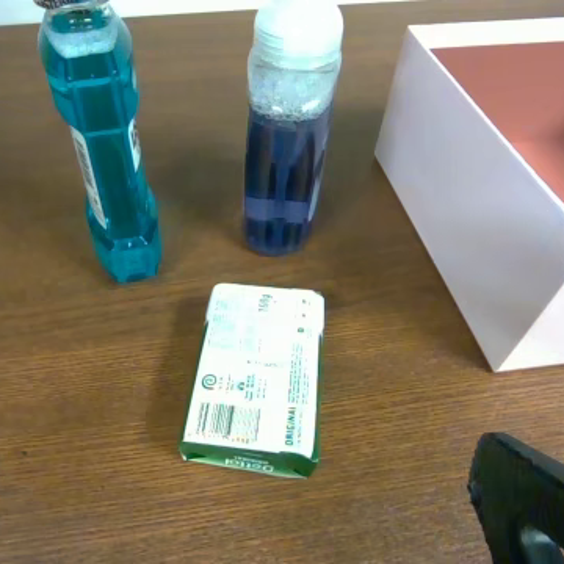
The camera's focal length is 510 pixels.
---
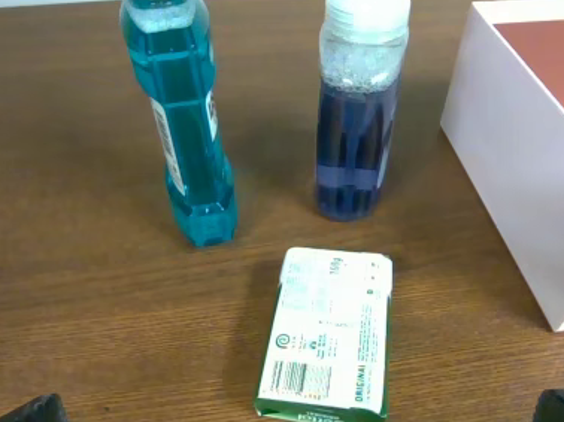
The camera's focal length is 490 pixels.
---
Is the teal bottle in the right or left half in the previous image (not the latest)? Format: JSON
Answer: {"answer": "left"}
